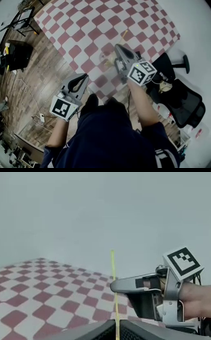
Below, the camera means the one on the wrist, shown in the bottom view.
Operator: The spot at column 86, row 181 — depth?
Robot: Approx. 97.2 centimeters
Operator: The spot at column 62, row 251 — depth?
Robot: Approx. 109.2 centimeters
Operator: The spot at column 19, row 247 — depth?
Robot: Approx. 118.5 centimeters
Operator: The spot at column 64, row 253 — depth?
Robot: Approx. 109.1 centimeters
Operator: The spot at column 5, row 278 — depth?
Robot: Approx. 58.3 centimeters
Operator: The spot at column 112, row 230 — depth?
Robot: Approx. 98.9 centimeters
